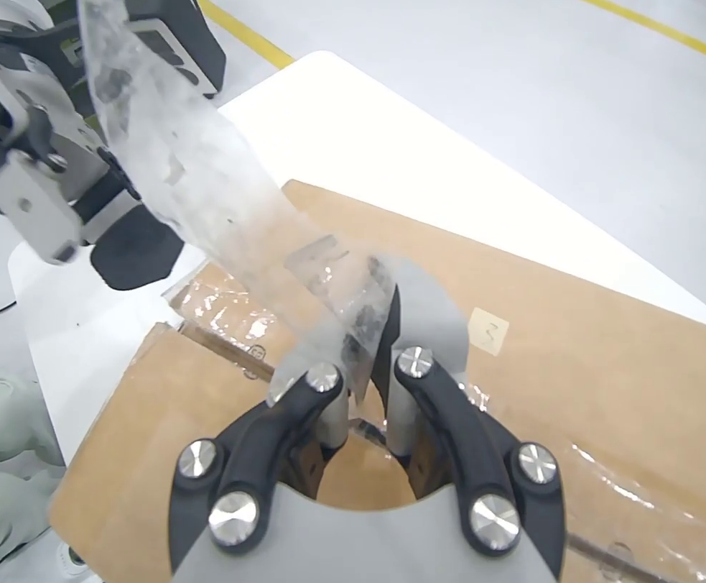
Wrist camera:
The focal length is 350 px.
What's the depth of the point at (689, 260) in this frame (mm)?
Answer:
approximately 973 millimetres
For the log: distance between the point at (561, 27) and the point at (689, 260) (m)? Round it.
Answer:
approximately 1.33 metres
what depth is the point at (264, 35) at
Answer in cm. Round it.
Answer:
approximately 174 centimetres
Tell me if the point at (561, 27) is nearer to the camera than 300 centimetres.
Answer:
yes
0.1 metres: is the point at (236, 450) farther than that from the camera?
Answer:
no
